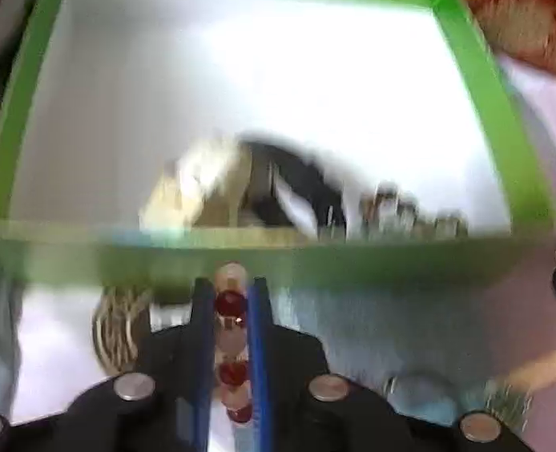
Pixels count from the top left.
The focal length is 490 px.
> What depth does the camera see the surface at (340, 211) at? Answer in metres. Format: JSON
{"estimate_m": 0.233}
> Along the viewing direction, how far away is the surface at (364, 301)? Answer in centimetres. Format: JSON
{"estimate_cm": 27.1}
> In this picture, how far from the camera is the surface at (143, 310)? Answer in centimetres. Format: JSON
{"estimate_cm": 24.2}
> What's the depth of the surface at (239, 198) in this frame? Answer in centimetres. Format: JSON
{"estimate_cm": 23.1}
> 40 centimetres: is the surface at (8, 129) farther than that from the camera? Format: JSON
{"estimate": false}
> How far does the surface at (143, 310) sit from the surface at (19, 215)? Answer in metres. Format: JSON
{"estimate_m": 0.079}
